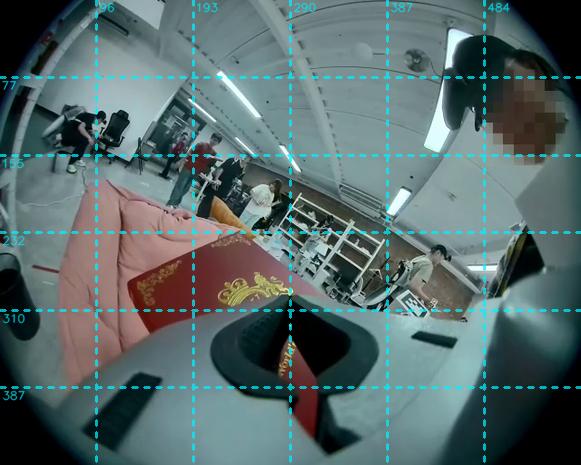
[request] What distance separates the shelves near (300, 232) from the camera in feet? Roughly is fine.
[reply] About 15 feet.
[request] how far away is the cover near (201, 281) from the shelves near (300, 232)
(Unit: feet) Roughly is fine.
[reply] Straight line: 14 feet.
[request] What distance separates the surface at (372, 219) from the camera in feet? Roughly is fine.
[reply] Around 13 feet.
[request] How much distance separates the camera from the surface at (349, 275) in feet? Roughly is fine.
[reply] It's 11 feet away.
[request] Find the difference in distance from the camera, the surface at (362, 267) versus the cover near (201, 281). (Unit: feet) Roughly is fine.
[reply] The surface at (362, 267) is farther by 11 feet.
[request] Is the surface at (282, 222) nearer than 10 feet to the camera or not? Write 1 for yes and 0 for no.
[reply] 0
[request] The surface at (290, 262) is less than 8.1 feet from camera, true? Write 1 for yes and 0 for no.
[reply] 0
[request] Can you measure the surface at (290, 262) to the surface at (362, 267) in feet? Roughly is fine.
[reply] Straight line: 7 feet.
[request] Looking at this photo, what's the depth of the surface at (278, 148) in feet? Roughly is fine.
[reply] 13 feet, roughly.
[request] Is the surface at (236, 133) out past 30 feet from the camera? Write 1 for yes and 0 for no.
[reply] 0
